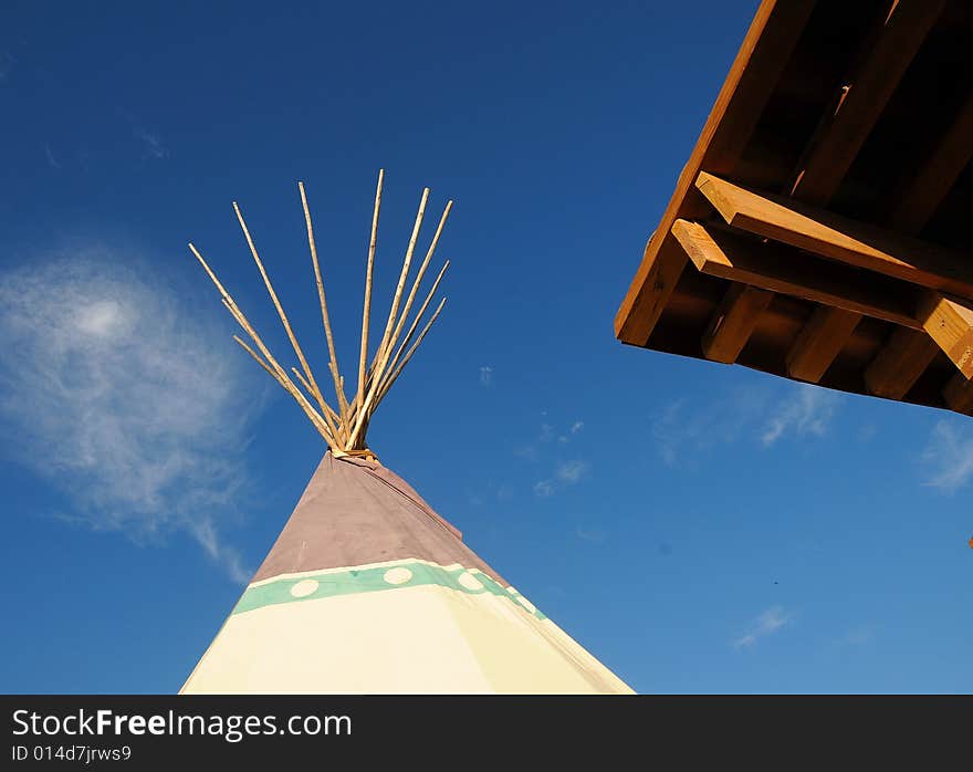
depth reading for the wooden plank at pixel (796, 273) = 435 centimeters.
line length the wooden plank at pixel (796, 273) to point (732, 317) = 37 centimeters.
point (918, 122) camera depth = 417 centimeters.
